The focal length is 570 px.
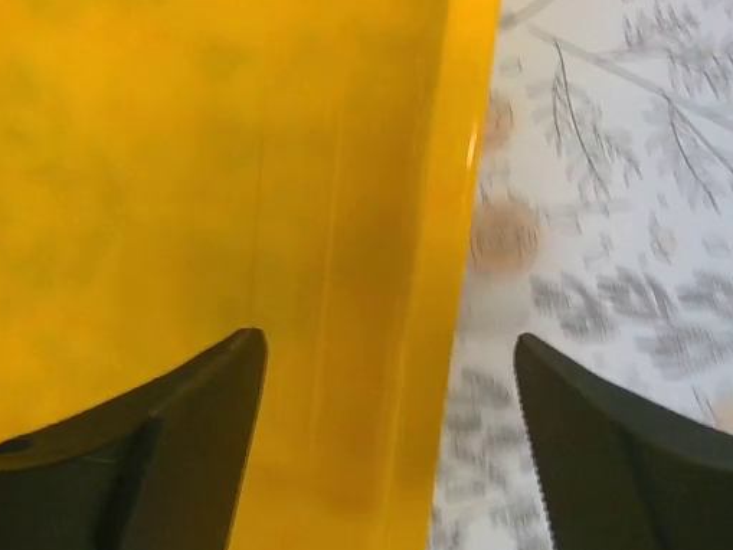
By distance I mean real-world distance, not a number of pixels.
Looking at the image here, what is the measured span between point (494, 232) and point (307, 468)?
116 millimetres

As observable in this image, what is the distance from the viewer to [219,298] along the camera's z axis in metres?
0.21

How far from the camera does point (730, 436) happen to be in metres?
0.08

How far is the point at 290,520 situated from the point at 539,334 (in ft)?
0.41

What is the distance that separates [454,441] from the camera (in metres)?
0.21

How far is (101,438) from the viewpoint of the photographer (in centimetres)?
7.9

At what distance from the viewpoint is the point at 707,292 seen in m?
0.18

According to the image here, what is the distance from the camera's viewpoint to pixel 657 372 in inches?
7.45

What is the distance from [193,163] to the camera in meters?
0.20

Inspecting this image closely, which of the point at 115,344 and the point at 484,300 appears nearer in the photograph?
the point at 484,300

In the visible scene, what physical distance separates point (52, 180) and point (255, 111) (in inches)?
3.25

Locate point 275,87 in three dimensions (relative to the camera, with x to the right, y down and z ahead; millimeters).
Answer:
(-31, -64, 194)

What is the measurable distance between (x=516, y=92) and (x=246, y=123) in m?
0.09

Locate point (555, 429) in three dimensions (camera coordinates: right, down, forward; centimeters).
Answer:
(3.4, 2.8, 10.1)

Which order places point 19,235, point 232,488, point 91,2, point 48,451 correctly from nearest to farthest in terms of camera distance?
point 48,451 < point 232,488 < point 91,2 < point 19,235

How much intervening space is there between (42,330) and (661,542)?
229 mm

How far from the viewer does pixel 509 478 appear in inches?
8.12

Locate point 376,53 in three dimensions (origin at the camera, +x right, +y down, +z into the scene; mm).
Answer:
(3, -73, 187)

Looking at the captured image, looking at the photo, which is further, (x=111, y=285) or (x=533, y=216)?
(x=111, y=285)

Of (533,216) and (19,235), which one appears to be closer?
(533,216)

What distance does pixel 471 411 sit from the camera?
0.668ft

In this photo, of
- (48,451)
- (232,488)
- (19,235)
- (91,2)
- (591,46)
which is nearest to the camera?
(48,451)

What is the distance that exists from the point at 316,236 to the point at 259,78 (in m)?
0.06
